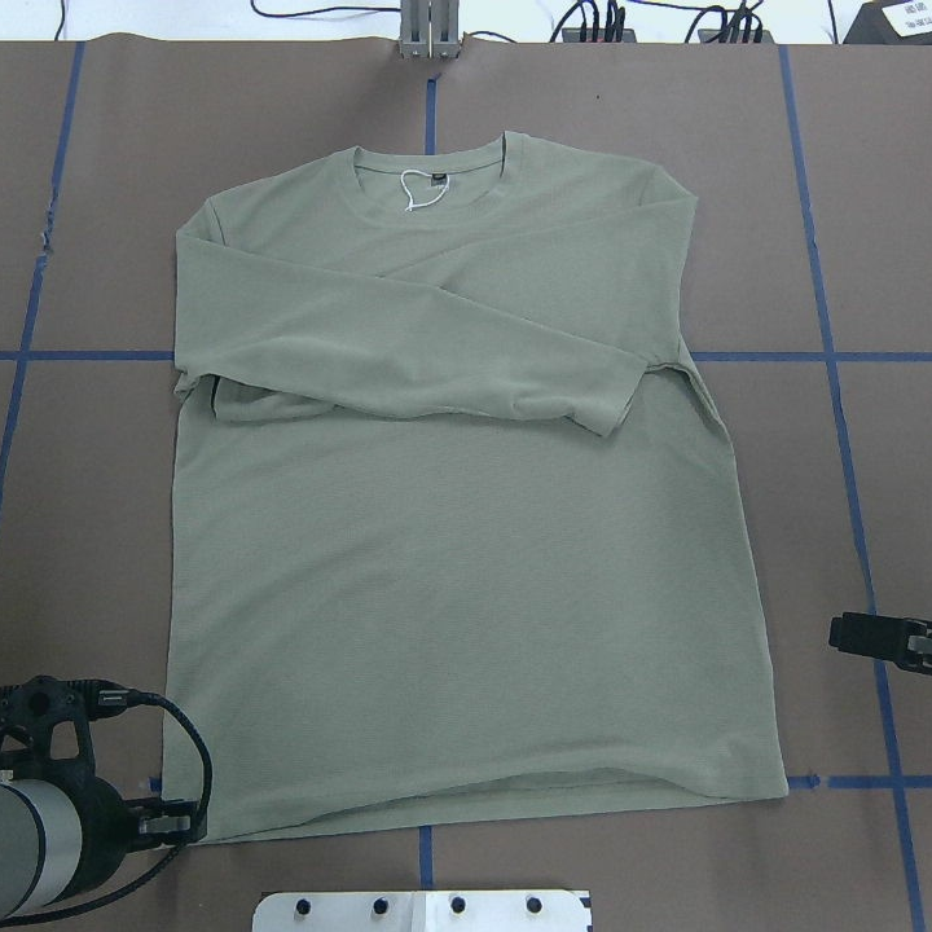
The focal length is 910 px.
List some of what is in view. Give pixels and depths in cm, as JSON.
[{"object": "aluminium frame post", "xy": [429, 27], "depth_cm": 99.0}, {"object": "black power adapter", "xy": [876, 21], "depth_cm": 111.5}]
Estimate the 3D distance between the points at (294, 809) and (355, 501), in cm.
27.0
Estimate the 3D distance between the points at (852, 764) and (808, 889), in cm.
10.9
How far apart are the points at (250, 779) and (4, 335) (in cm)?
50.0
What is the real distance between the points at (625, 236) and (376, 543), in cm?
41.3
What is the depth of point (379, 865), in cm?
73.5
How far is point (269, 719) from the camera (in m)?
0.77
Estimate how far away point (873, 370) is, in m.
0.90
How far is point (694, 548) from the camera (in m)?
0.83
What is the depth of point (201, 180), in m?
0.97
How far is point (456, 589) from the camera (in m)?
0.82
